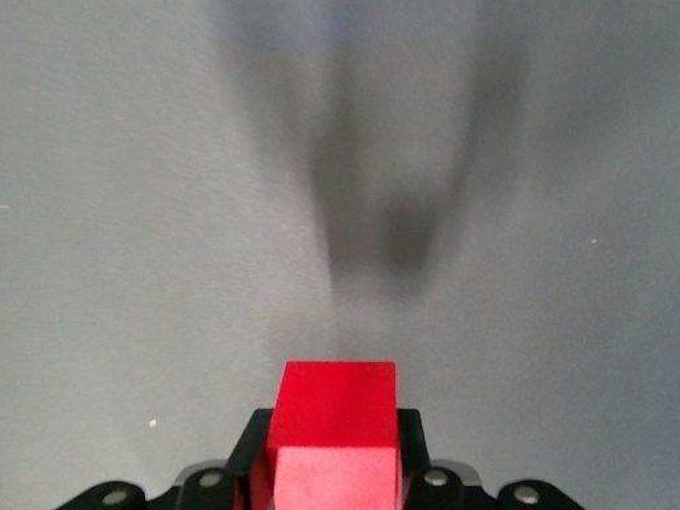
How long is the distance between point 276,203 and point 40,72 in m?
0.082

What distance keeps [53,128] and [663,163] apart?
202 mm

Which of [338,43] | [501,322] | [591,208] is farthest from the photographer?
[501,322]

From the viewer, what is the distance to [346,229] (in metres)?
0.186

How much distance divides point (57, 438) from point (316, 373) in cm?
17.1

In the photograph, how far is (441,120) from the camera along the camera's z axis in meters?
0.164

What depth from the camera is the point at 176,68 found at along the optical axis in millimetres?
159

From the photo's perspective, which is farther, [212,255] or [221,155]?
[212,255]

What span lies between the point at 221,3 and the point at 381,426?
12.6 centimetres

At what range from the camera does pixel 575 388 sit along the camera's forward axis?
22.4 centimetres

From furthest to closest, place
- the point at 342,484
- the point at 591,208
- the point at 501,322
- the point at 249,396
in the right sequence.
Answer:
1. the point at 249,396
2. the point at 501,322
3. the point at 591,208
4. the point at 342,484

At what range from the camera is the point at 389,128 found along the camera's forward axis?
6.55 inches

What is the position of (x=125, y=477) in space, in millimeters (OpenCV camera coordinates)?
(-110, 114, 265)

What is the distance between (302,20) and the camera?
151mm

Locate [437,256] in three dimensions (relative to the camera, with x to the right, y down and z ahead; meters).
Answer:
(0.036, 0.001, 0.191)

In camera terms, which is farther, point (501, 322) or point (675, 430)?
point (675, 430)

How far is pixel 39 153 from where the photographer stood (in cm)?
17.5

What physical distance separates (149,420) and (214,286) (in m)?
0.087

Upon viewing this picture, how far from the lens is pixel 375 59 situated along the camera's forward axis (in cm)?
15.5

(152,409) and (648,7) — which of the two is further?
(152,409)

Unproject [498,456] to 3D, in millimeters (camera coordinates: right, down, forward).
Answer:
(78, 99, 249)

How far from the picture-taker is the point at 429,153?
17.0 cm

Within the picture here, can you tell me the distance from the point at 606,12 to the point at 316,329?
5.82 inches
